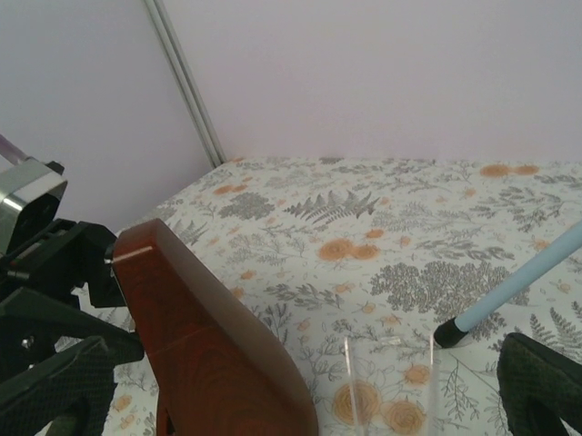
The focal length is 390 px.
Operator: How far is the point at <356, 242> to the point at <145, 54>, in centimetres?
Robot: 63.7 centimetres.
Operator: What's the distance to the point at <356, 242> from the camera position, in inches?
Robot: 19.9 inches.
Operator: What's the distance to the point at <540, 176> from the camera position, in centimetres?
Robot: 50.8 centimetres.
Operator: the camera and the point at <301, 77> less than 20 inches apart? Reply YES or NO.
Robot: NO.
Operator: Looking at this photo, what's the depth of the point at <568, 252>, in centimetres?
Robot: 25.2 centimetres.
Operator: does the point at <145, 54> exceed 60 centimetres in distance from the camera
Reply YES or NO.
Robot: YES.
